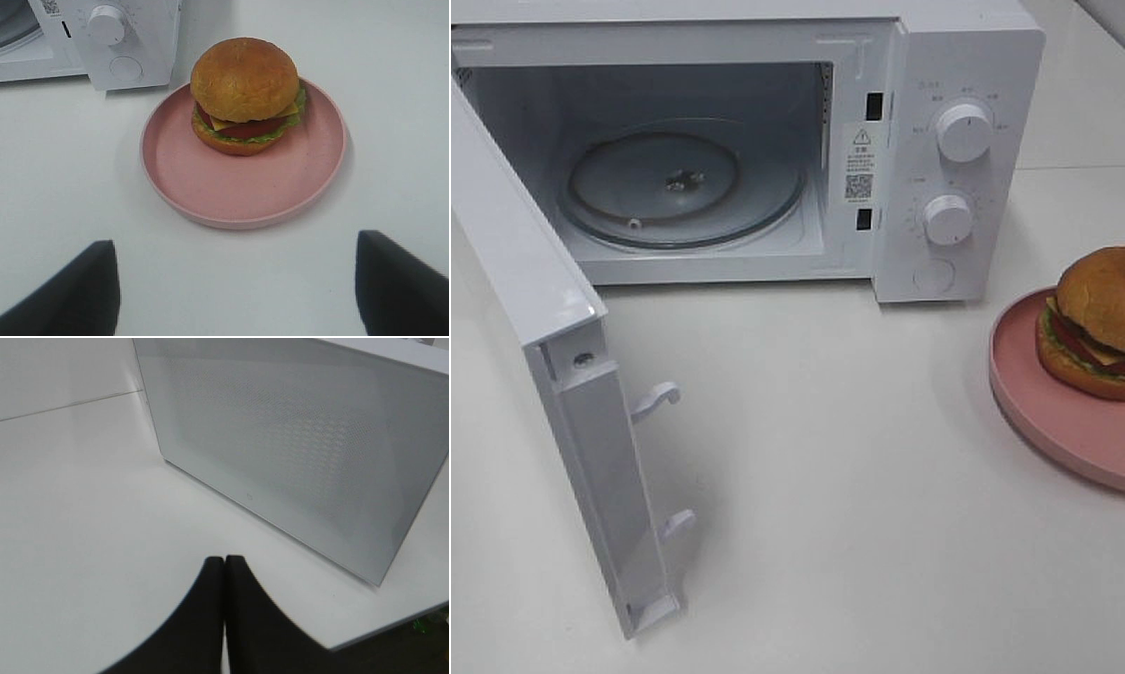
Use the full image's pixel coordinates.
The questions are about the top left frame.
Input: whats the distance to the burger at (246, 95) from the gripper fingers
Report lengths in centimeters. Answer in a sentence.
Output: The distance separating the burger at (246, 95) from the fingertips is 30.5 centimeters.
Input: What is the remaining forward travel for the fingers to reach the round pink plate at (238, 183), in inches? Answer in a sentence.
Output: The axial distance from the jaws to the round pink plate at (238, 183) is 12.0 inches.
